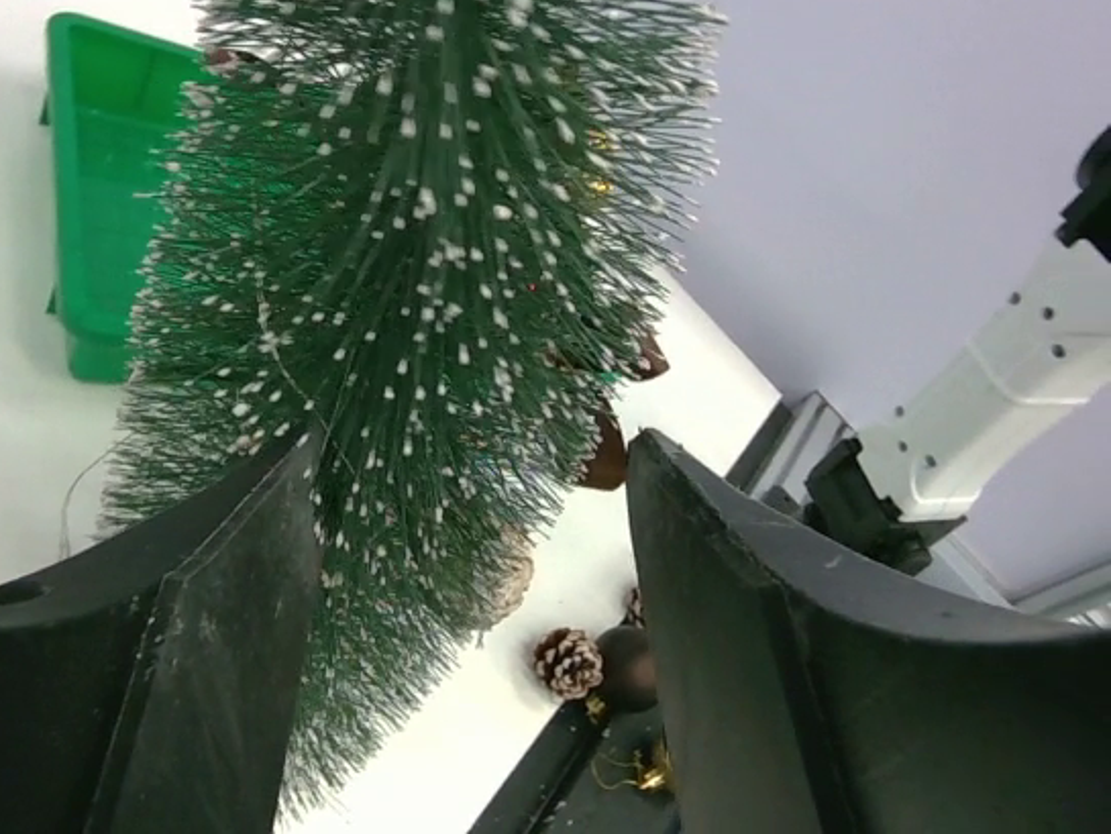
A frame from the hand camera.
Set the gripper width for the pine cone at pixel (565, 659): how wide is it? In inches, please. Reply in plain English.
I'd say 1.6 inches.
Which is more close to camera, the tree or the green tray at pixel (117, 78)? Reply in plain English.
The tree sits closer.
